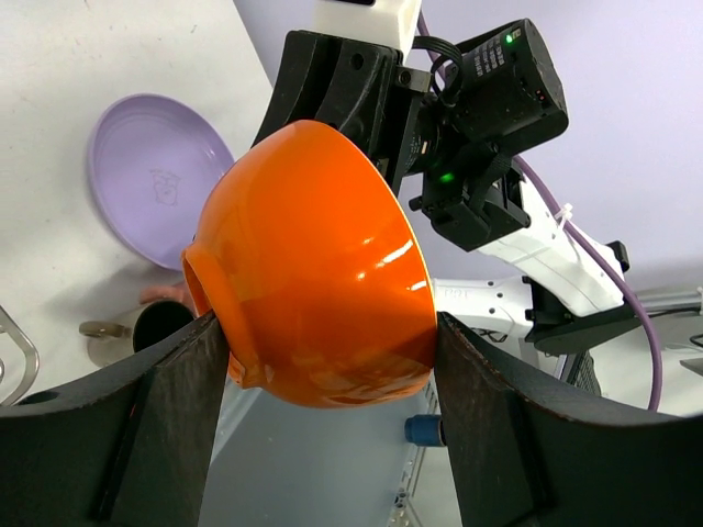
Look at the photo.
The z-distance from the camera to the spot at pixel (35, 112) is 0.380 m.
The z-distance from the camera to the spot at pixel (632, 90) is 0.581 m.
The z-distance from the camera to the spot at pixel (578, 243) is 0.395 m.
